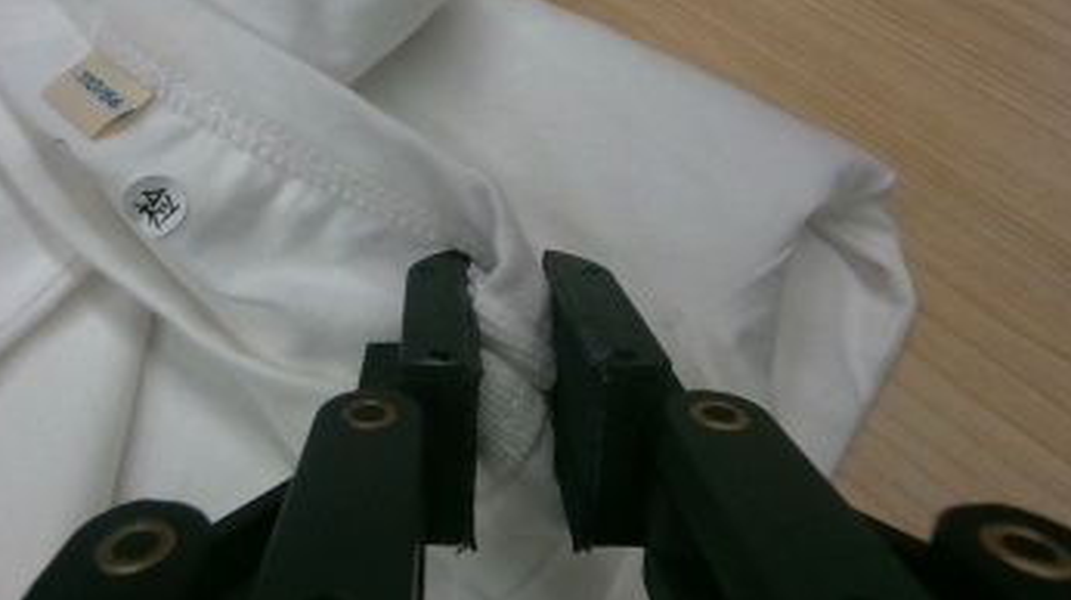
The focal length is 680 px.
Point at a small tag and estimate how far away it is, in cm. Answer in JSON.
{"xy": [91, 94], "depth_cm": 9.5}
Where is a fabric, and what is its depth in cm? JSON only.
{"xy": [60, 363], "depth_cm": 11.8}
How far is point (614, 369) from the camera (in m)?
0.07
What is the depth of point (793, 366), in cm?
11.2
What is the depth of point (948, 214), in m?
0.14
